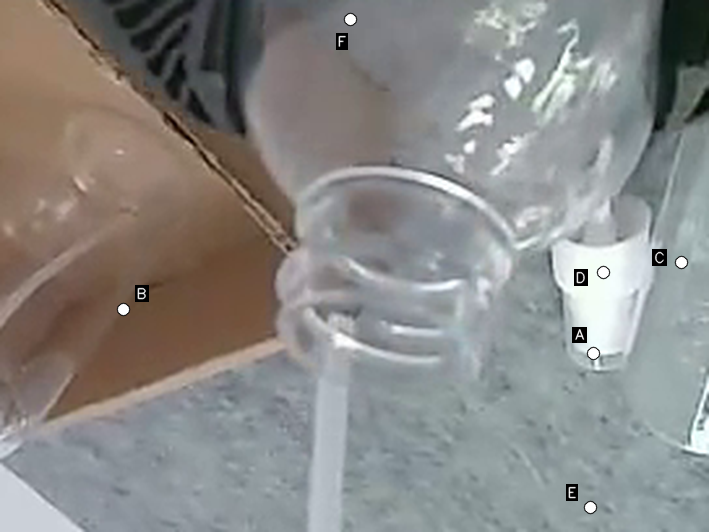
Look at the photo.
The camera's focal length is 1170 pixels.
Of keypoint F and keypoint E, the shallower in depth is keypoint F.
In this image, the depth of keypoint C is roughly 26.9 centimetres.
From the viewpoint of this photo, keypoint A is 29.4 centimetres away.
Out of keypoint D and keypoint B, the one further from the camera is keypoint B.
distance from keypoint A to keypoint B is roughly 14.3 centimetres
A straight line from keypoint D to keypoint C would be 1.8 centimetres long.
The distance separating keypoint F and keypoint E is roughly 25.6 centimetres.
